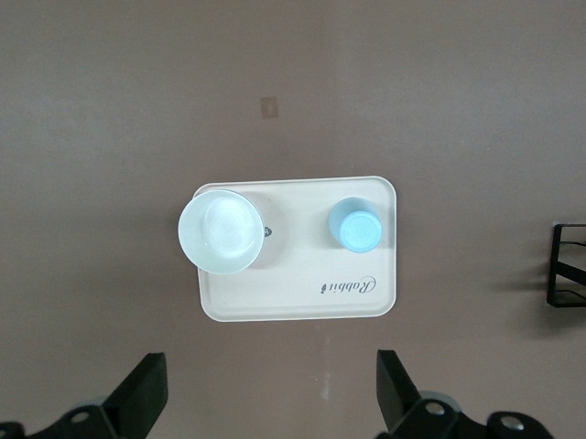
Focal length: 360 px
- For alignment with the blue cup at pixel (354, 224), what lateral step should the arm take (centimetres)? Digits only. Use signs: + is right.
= 8.5
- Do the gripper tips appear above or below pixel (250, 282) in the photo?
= below
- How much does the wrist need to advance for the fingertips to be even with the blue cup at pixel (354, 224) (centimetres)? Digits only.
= 29.4
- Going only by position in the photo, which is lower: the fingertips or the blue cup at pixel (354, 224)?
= the fingertips
